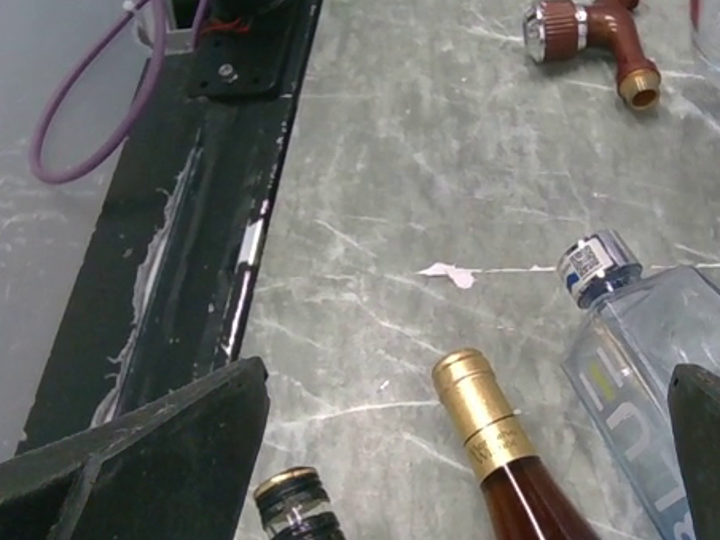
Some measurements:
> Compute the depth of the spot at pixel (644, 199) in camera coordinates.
384 mm
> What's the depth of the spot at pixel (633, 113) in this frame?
415 mm
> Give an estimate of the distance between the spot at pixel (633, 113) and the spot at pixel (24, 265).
407 mm
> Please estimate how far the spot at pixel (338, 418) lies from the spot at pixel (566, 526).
146 mm
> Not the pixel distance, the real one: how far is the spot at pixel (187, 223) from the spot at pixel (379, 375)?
176 mm
